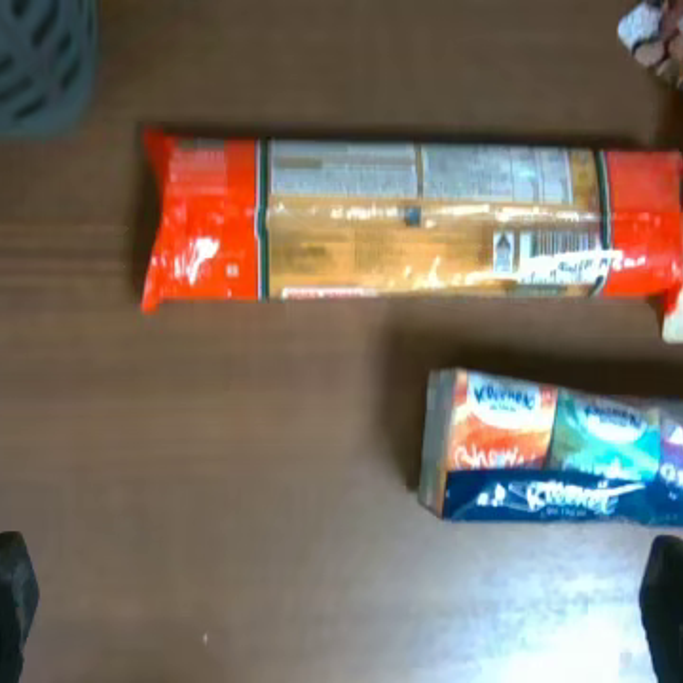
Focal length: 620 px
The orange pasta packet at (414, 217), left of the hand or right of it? Should be right.
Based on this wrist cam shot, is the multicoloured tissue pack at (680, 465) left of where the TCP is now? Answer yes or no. no
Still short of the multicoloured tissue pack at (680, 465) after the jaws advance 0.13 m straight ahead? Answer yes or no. yes
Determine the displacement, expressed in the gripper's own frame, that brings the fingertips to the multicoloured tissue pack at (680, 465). It's 0.163 m right, 0.106 m down and 0.173 m forward.
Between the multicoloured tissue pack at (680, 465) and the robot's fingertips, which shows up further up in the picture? The multicoloured tissue pack at (680, 465) is further up in the picture.
